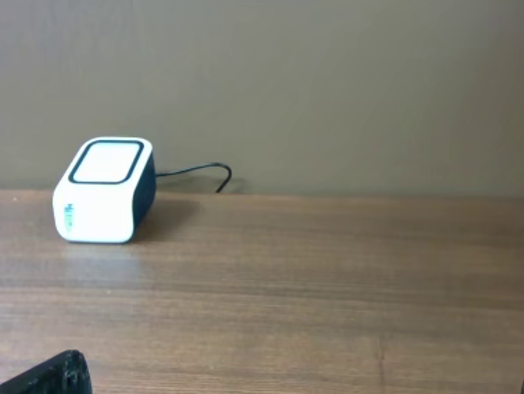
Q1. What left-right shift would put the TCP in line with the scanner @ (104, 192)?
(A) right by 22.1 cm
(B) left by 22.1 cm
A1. (B) left by 22.1 cm

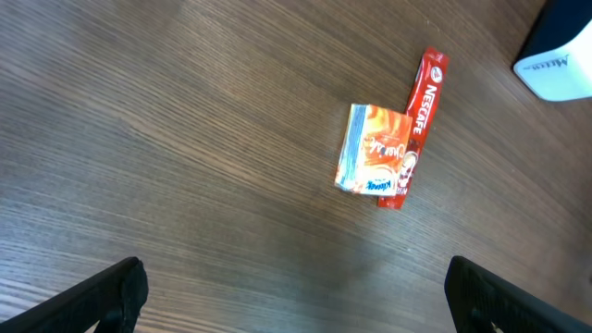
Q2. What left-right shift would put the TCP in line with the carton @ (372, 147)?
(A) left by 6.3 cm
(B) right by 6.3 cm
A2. (B) right by 6.3 cm

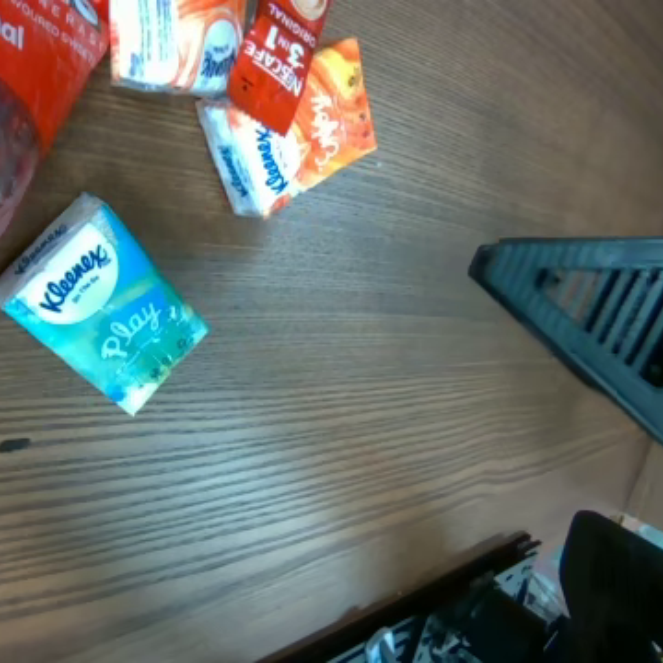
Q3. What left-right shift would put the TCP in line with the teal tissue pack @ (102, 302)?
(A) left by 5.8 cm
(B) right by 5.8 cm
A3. (A) left by 5.8 cm

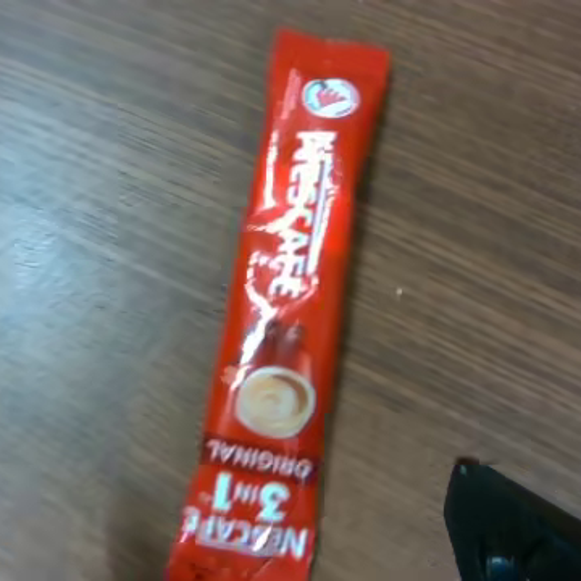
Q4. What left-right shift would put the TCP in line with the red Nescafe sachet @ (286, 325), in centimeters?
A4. right by 1.8 cm

